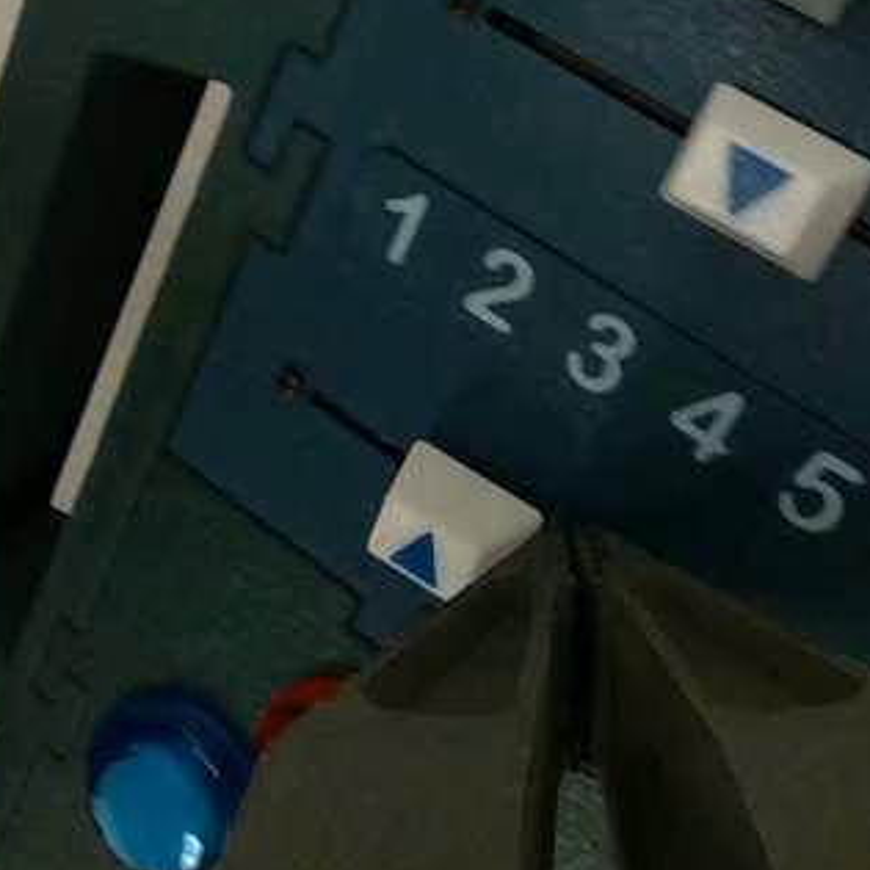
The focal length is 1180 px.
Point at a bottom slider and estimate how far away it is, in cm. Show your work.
Pixel: (457, 523)
Opposite edges: (414, 587), (482, 477)
Apparent size = √((482 - 414)² + (587 - 477)²) = 129 px
True size ≈ 1.6 cm
Distance from the camera = focal length × true size / apparent size = 1180 × 1.6 / 129 = 14.6 cm
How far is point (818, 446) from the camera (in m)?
0.14
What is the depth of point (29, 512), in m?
0.22
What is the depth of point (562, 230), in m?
0.14
